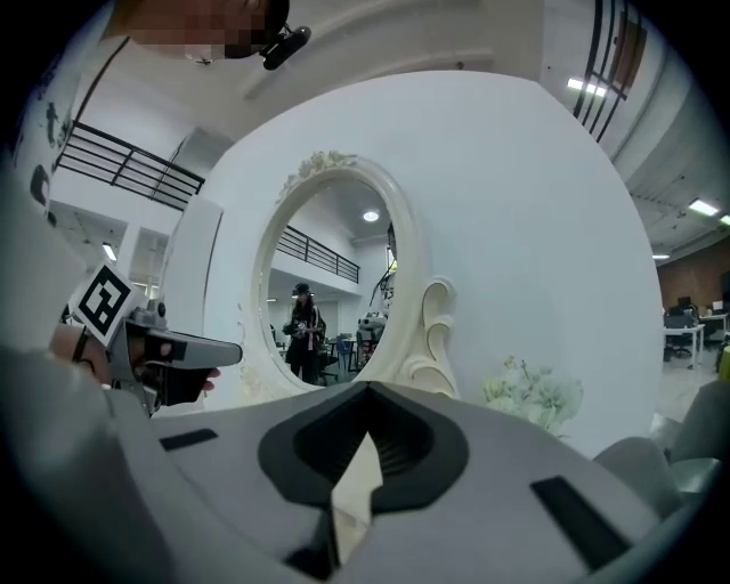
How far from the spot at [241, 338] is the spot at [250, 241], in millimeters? 375 millimeters
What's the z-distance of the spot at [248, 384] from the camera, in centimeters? 43.9 centimeters
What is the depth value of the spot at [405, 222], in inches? 11.4 inches
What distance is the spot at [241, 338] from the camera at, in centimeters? 47.9 centimeters
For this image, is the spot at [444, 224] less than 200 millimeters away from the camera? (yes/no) No
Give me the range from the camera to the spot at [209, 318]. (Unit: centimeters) 73.1 centimeters
